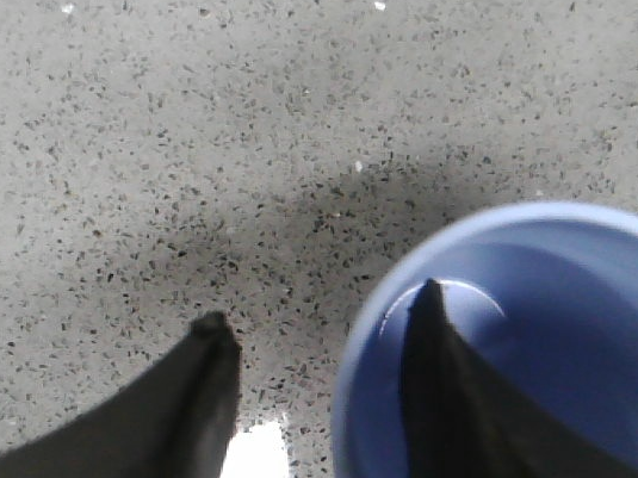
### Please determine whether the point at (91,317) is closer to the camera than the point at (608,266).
Nope

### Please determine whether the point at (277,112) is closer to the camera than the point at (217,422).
Nope

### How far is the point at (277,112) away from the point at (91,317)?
10 centimetres

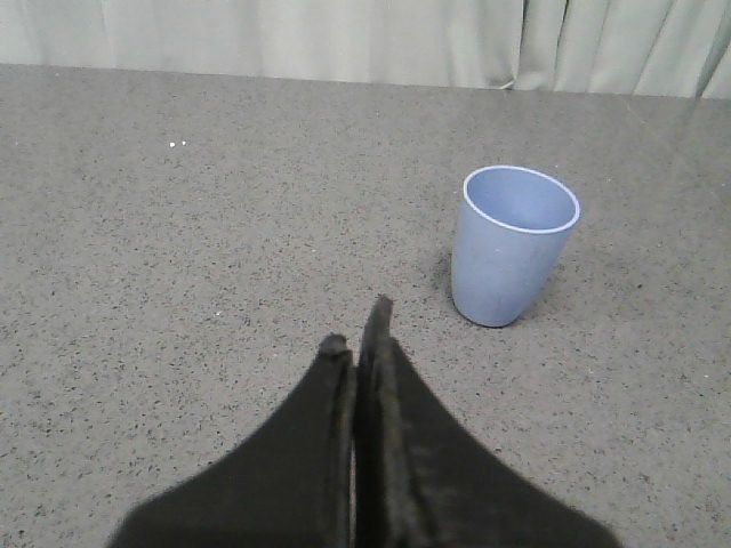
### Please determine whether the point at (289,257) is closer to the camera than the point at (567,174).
Yep

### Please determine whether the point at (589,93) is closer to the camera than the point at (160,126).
Nope

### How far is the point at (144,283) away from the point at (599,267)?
38 centimetres

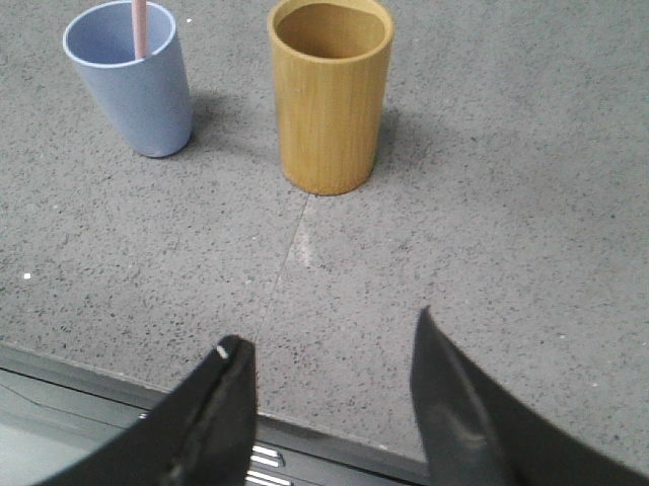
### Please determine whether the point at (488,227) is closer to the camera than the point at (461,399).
Nope

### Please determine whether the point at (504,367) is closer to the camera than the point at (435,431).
Nope

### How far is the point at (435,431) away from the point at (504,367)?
26 centimetres

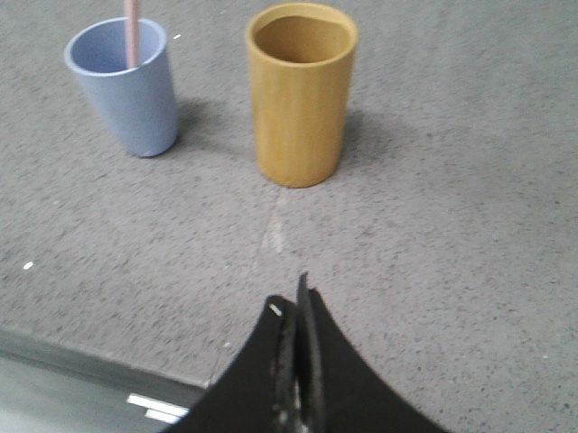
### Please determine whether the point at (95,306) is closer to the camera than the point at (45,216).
Yep

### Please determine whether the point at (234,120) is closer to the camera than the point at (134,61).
Nope

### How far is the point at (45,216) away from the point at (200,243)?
14 centimetres

